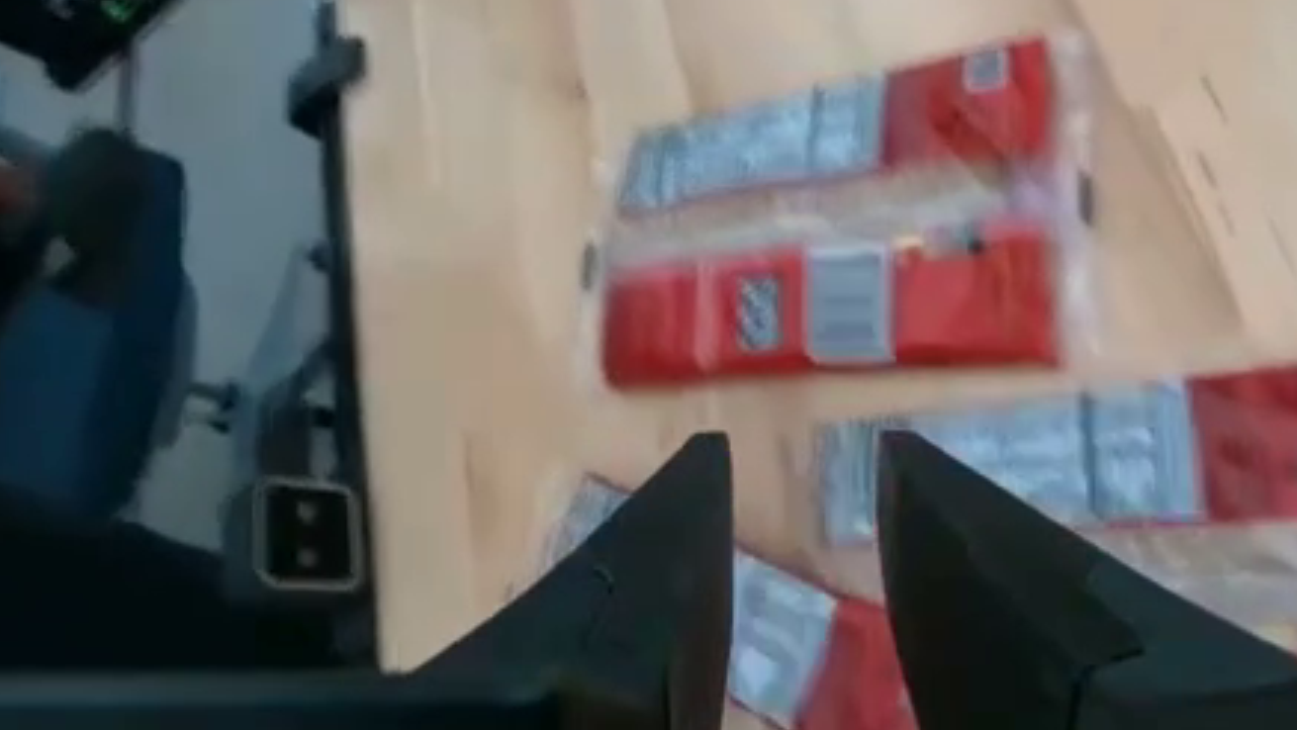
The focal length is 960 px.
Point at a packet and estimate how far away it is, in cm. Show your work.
Position in the image: (838, 250)
Edge pixels: (830, 86), (845, 368)
Span in the image = √((845 - 830)² + (368 - 86)²) = 282 px
True span ≈ 9.6 cm
Depth = focal length × true span / span in the image = 960 × 9.6 / 282 = 32.7 cm
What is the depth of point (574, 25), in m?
0.427
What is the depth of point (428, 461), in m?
0.399
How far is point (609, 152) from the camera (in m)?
0.394
